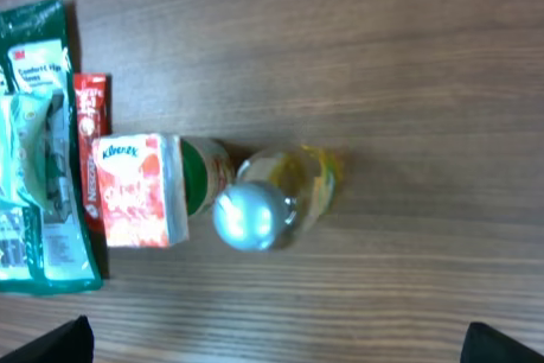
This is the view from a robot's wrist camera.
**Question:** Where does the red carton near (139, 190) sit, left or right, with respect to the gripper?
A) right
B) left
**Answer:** B) left

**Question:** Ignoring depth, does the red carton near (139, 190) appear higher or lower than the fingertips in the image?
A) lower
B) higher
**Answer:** B) higher

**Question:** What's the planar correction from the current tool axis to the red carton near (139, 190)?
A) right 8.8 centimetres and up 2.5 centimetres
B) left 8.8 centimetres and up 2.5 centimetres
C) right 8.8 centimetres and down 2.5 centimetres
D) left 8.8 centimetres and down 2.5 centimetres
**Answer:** D) left 8.8 centimetres and down 2.5 centimetres

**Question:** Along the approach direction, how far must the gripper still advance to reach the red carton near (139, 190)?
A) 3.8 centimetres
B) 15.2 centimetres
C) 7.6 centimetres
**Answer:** B) 15.2 centimetres

